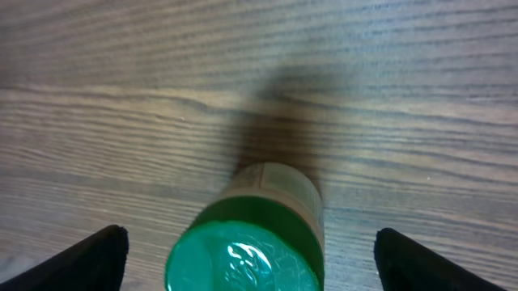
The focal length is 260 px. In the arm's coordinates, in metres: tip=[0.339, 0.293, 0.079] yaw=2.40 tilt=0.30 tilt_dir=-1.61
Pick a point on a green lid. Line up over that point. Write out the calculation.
Green lid: pixel (229, 255)
Where the gripper would land: (256, 240)
Offset right in the picture ≈ -0.010 m
Offset up in the picture ≈ -0.007 m
Picture right, in the arm's axes = (cos(yaw), sin(yaw)) = (cos(2.40), sin(2.40)) = (-0.737, 0.675)
Picture up, in the arm's axes = (-sin(yaw), cos(yaw)) = (-0.675, -0.737)
Move = offset right × picture right + offset up × picture up = -0.010 × (-0.737, 0.675) + (-0.007) × (-0.675, -0.737) = (0.012, -0.002) m
Target = tip + move = (0.339, 0.293) + (0.012, -0.002) = (0.351, 0.291) m
Length of the move = √(0.012² + (-0.002)²) = 0.012 m
Lined up before the move (within 0.02 m)? 0.012 < 0.02, so yes
